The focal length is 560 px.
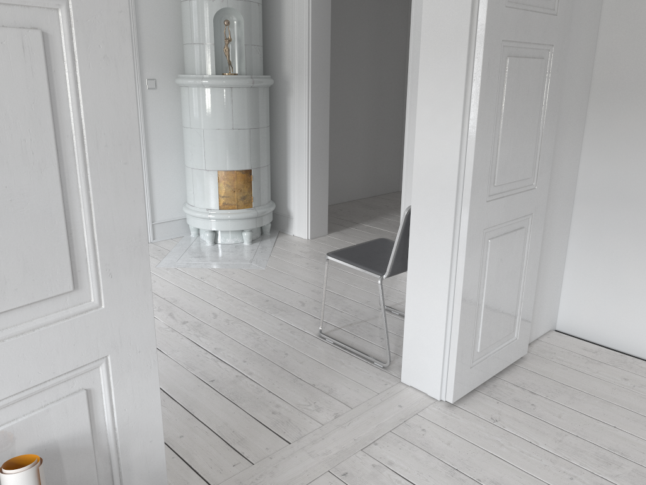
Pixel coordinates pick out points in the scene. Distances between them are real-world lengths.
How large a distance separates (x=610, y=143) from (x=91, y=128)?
2.56 meters

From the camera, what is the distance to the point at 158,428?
1372 millimetres

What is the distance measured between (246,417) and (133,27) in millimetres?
3175

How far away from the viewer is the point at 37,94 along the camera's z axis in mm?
998

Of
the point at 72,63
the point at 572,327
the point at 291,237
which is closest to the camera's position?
the point at 72,63

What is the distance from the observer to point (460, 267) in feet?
7.28

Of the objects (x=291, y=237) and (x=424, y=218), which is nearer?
(x=424, y=218)

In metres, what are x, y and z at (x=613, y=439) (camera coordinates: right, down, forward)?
(1.15, 0.78, 2.21)

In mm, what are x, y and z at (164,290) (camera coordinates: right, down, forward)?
(-1028, 327, 3639)

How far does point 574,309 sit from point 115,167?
2.72 m

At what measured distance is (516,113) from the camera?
2229mm

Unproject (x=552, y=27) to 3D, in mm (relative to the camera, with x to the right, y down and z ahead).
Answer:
(936, -868, 2282)

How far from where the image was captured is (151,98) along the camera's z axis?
441cm

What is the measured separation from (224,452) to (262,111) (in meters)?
2.95

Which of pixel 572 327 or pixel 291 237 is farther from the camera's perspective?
pixel 291 237

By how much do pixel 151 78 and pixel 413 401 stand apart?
326 centimetres

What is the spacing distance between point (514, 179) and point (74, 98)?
1802 mm

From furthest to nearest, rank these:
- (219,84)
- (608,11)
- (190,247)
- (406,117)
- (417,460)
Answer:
(190,247) > (219,84) > (406,117) > (608,11) > (417,460)

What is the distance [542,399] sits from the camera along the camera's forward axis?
8.10 feet

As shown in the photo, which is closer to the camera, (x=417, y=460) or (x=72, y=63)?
(x=72, y=63)

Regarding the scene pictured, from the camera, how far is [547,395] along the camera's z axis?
2498 mm

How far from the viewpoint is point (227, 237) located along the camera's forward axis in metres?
4.62

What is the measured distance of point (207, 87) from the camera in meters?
4.20
